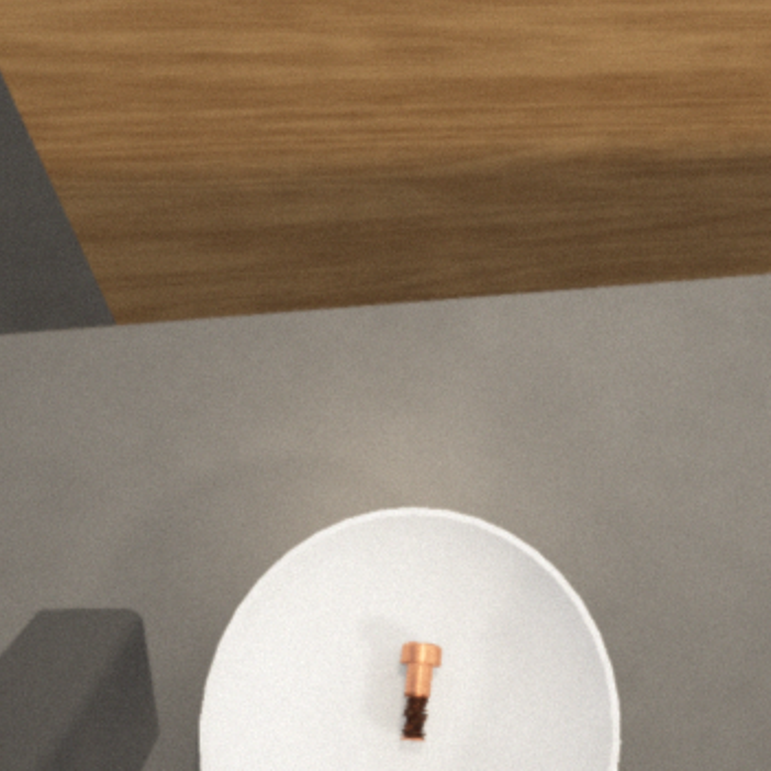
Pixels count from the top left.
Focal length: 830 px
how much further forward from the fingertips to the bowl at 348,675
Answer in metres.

0.228 metres

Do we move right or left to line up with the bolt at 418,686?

Left

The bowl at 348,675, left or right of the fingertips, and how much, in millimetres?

51 millimetres to the left

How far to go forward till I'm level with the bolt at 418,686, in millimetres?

217 millimetres

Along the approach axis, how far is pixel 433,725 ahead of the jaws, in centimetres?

21.9 centimetres

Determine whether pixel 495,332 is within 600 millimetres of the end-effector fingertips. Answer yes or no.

Yes

